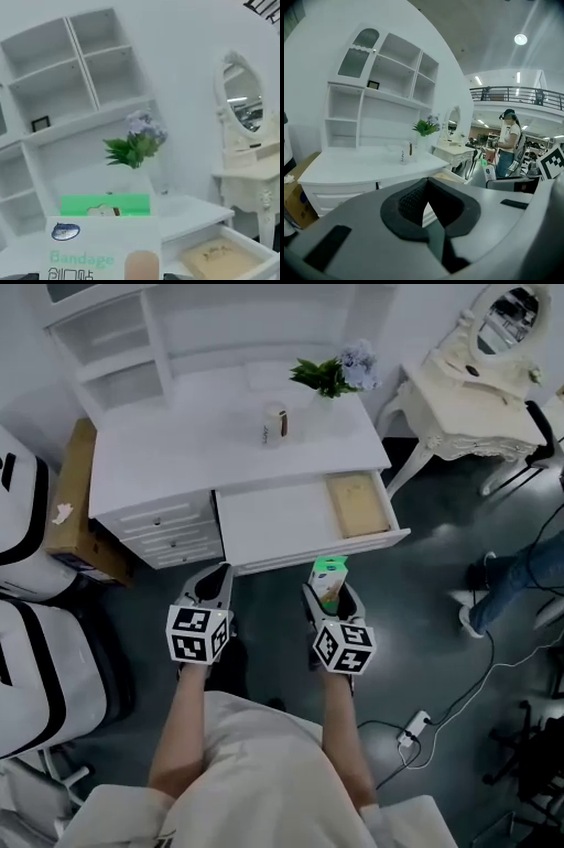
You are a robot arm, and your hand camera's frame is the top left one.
Which of the drawer at column 239, row 260 and point column 196, row 216 is at the greater distance from the camera?
Options: point column 196, row 216 | the drawer at column 239, row 260
point column 196, row 216
Guess how far point column 140, row 231 is from the lens.
Options: 383 mm | 82 mm | 178 mm
82 mm
distance from camera to point column 103, row 147?
Options: 150 mm | 547 mm | 286 mm | 1043 mm
1043 mm
